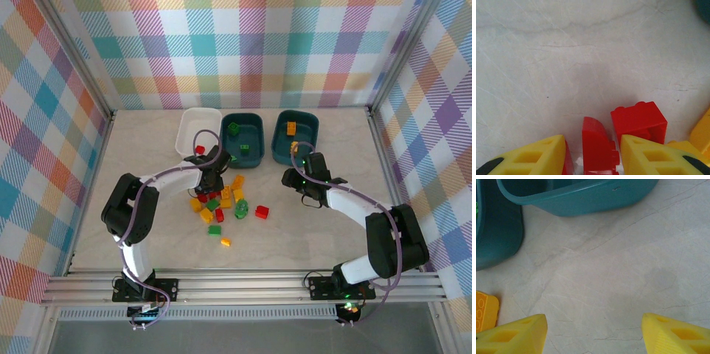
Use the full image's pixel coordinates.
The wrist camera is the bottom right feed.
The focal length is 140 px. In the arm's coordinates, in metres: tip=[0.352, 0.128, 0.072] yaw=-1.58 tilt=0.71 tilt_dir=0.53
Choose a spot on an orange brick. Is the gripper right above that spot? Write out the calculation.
Orange brick: pixel (485, 310)
Going straight down, the gripper lands at: (616, 307)
Gap right in the picture ≈ -0.182 m
Gap up in the picture ≈ -0.011 m
Picture right, in the arm's axes = (cos(yaw), sin(yaw)) = (cos(-1.58), sin(-1.58)) = (-0.009, -1.000)
Picture up, in the arm's axes = (-sin(yaw), cos(yaw)) = (1.000, -0.009)
Move = gap right * picture right + gap up * picture up = -0.182 * (-0.009, -1.000) + (-0.011) * (1.000, -0.009) = (-0.009, 0.182) m
Target = tip + move = (0.352, 0.128) + (-0.009, 0.182) = (0.343, 0.310) m
Length of the move = sqrt((-0.009)^2 + 0.182^2) = 0.182 m
Lined up (within 0.02 m)? 0.182 >= 0.02, so no
